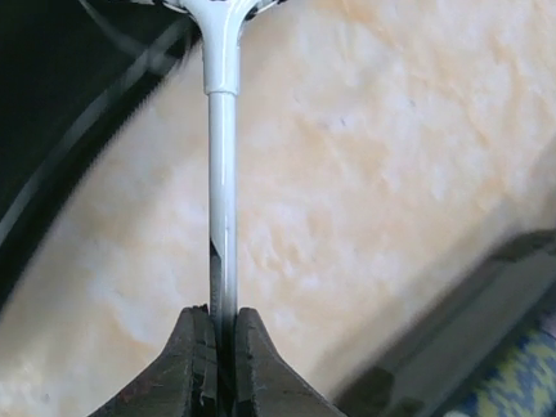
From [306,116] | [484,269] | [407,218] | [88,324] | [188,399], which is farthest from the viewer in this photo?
[484,269]

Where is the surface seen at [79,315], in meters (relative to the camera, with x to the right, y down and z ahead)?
(-0.075, 0.041, 0.204)

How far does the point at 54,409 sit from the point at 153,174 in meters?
0.098

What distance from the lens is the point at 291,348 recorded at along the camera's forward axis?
0.266m

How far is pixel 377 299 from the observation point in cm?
30.2

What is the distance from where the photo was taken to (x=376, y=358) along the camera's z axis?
0.301m

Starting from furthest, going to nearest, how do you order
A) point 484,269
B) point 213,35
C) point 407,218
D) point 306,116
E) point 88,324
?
point 484,269, point 407,218, point 306,116, point 88,324, point 213,35

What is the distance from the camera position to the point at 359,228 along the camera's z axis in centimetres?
29.3

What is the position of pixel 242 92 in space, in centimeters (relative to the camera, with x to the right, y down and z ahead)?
(-1.6, -5.1, 25.0)

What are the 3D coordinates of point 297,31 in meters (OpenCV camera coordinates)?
(0.009, -0.083, 0.268)

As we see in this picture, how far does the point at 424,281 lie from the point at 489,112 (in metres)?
0.118

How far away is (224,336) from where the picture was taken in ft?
0.401

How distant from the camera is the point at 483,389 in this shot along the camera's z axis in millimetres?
269

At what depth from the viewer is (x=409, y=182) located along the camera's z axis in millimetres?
316

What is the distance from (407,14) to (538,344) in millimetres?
187

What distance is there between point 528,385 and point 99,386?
20.2 cm

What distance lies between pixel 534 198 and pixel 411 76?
14.5 cm

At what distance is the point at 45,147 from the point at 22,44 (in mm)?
36

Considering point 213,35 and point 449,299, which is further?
point 449,299

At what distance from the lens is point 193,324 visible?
0.123m

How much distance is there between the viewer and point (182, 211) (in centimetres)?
23.1

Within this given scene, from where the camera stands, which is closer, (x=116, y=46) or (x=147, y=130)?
(x=116, y=46)

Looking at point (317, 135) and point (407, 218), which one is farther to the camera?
point (407, 218)
